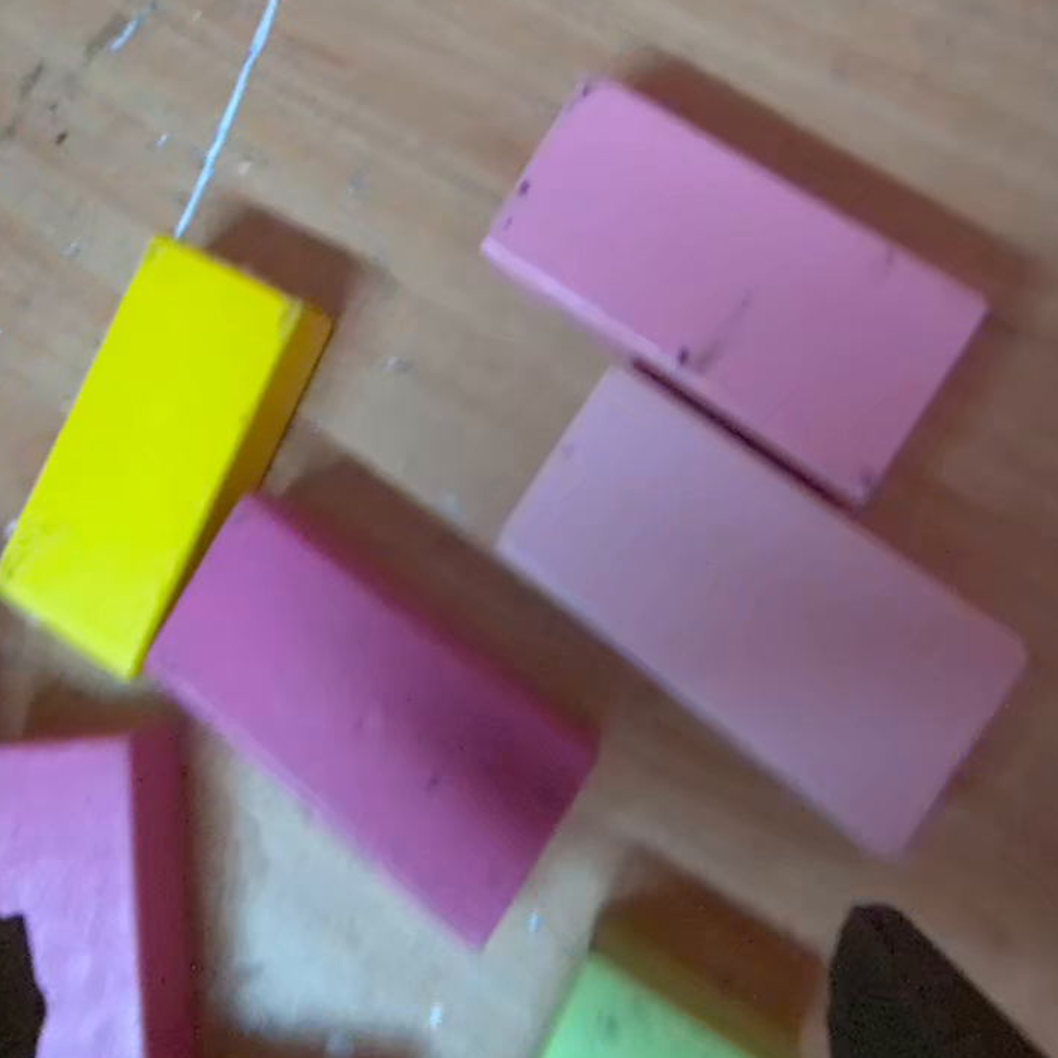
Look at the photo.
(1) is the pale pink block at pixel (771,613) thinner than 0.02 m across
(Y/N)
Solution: N.
